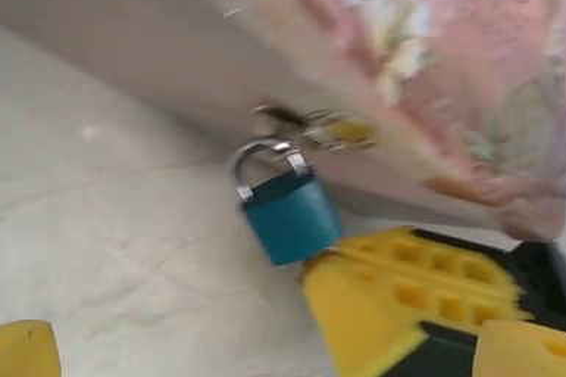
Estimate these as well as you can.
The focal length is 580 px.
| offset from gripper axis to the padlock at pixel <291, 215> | 8 mm right, 22 mm down |
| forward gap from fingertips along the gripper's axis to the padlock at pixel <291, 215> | 70 mm |
